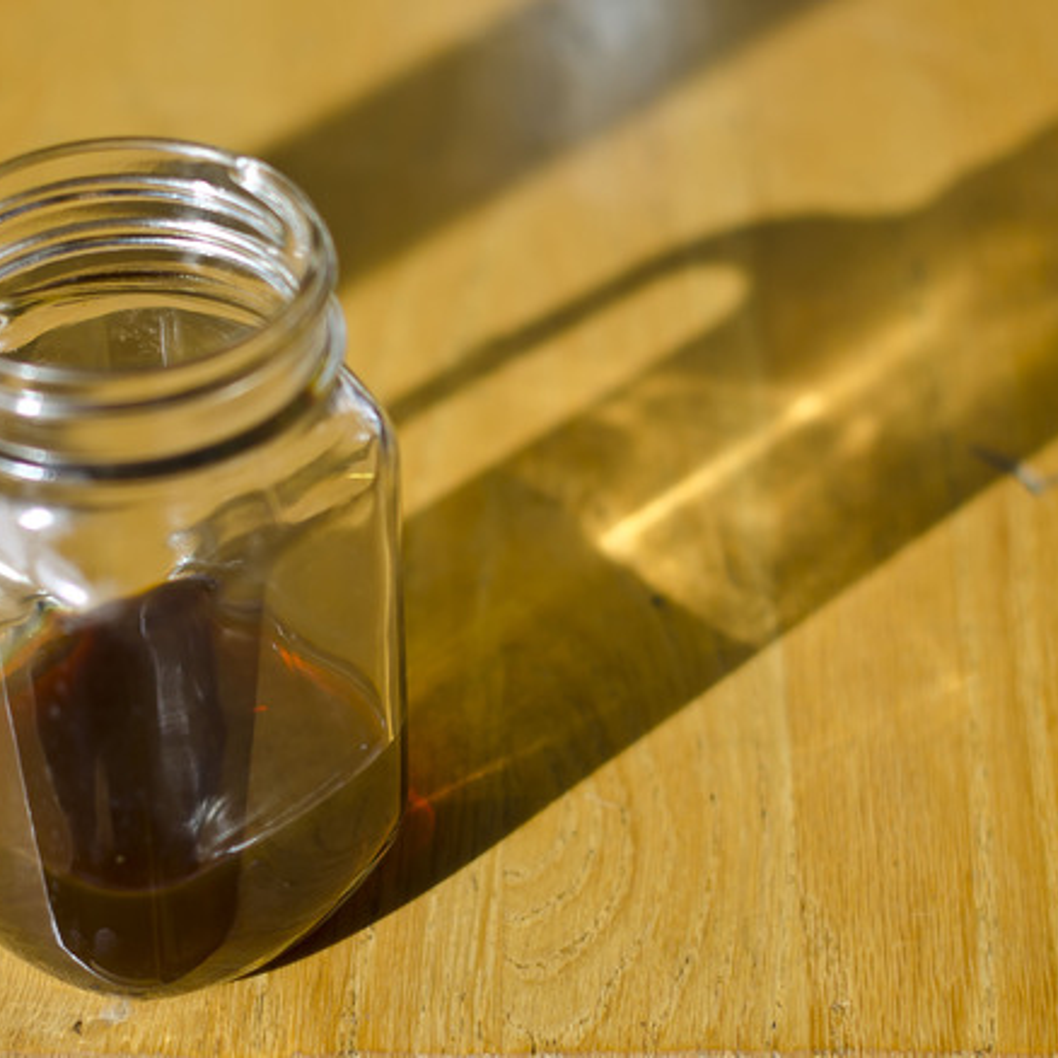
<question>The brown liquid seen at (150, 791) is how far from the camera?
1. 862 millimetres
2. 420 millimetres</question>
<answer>2.</answer>
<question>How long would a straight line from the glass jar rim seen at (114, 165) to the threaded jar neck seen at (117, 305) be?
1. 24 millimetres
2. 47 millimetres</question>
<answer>1.</answer>
